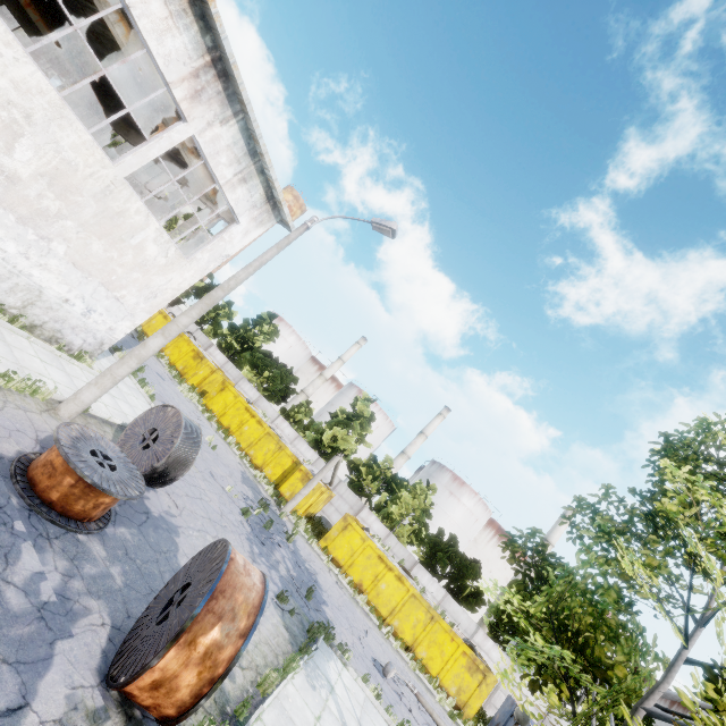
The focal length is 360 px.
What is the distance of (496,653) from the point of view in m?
25.4

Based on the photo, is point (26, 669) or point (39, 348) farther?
point (39, 348)

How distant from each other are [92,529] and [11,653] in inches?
115

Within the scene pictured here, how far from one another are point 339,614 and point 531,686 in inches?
434

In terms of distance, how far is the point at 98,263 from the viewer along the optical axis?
39.4ft

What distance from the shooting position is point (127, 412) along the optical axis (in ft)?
44.3

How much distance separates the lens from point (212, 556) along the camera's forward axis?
580 centimetres

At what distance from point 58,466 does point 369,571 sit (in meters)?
19.7

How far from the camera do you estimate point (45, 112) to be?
9008 mm

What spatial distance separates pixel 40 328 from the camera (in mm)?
11953

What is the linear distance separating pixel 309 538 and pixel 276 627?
1215cm

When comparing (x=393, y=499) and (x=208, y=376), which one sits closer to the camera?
(x=208, y=376)

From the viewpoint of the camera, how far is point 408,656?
1925 centimetres

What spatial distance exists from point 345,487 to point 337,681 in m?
20.8

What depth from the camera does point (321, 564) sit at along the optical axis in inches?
785

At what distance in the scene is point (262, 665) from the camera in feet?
26.5

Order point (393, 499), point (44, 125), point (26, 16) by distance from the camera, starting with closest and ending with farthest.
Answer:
point (44, 125), point (26, 16), point (393, 499)

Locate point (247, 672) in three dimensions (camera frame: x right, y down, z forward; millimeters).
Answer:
(-2365, 6350, 7457)

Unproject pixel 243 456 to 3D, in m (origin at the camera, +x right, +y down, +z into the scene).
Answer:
(-7.90, 6.18, 23.95)

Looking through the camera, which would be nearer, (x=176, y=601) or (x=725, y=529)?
(x=176, y=601)

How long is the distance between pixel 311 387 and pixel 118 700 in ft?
208

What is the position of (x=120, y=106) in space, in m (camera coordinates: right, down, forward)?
(-14.34, -15.22, 21.50)

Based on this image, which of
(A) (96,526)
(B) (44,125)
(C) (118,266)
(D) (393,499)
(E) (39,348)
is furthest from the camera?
(D) (393,499)
